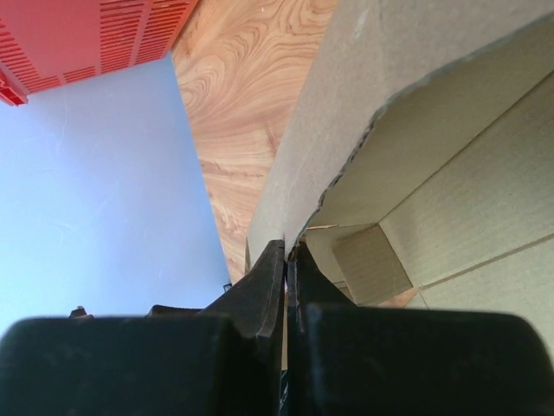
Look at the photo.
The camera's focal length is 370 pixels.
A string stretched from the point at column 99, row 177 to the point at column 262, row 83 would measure 42.0 centimetres.
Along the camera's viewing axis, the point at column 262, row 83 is 33.9 centimetres out.
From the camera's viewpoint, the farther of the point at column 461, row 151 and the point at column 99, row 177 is the point at column 99, row 177.
